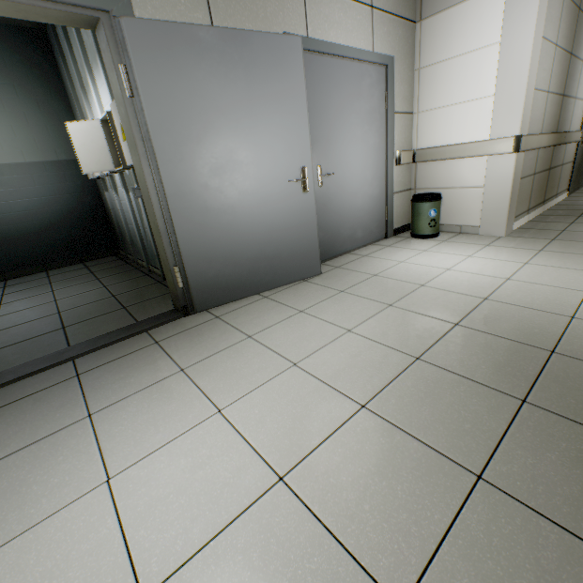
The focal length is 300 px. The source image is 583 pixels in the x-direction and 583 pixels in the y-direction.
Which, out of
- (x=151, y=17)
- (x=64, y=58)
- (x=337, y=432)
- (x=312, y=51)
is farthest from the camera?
(x=64, y=58)

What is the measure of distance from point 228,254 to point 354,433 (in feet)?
5.81

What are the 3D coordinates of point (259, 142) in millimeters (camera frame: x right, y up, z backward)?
(-260, 1220, -2442)

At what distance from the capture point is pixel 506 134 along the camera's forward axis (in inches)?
133

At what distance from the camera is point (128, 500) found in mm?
1137

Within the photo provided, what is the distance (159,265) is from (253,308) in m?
1.67

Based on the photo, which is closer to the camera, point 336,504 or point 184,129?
point 336,504

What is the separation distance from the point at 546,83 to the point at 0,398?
612 centimetres

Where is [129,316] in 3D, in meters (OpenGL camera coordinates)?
(-1.48, -0.23, -2.75)

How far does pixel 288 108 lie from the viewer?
248 centimetres

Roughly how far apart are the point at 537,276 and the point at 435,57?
9.93 feet

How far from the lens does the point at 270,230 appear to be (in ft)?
8.88

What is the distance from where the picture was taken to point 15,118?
4.29 meters

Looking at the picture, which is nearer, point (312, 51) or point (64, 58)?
point (312, 51)

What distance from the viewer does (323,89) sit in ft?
9.88

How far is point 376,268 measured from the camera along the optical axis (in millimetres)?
3175

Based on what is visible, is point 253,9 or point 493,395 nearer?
point 493,395

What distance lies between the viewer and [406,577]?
2.73 feet

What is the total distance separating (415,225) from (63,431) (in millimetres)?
4128

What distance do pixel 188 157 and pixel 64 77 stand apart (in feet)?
13.1

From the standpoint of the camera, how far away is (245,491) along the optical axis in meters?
1.12

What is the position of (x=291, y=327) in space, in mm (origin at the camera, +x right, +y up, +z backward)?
(1, -262, -2220)

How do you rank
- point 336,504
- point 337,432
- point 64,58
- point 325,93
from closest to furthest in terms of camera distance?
1. point 336,504
2. point 337,432
3. point 325,93
4. point 64,58
